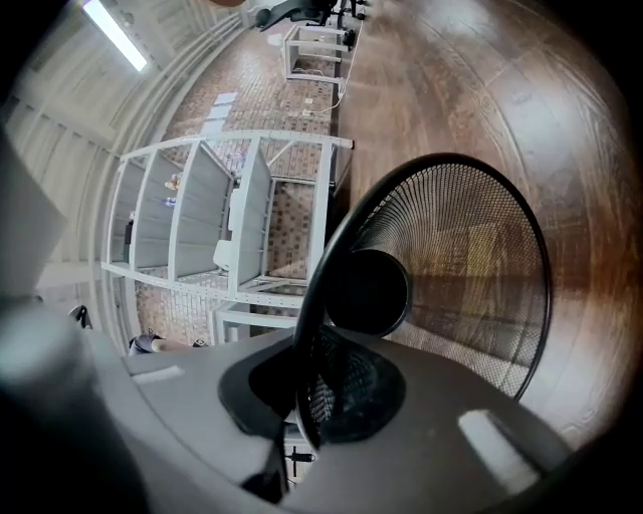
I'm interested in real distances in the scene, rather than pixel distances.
Going straight from pixel 300,245 to pixel 384,118 covers 111 cm.
Looking at pixel 362,180 and pixel 191,327, the camera sits closer to pixel 362,180.
The camera's distance to pixel 221,328 comes out to 75 cm.
Measured point to point, pixel 191,327 and pixel 362,180 are 203 cm apart.
